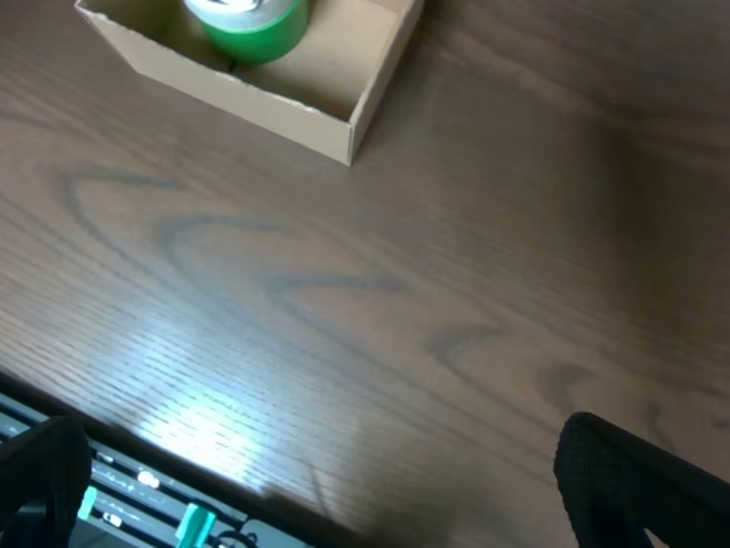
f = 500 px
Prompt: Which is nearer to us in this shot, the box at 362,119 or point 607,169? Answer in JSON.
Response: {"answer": "box at 362,119"}

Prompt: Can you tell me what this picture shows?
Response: A dark brown wood-grain surface with an open cardboard box holding a green and silver cylindrical object at the top, dark gripper fingers at the lower corners, and some metallic equipment with teal parts at the bottom left.

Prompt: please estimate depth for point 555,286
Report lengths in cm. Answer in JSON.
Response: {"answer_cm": 40.0}

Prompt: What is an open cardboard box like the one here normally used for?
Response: It is normally used for holding, storing or carrying things.

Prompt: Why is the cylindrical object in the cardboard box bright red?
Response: It isn't red; the cylindrical object in the box is green with a silver end.

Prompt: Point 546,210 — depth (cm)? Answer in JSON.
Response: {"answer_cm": 40.0}

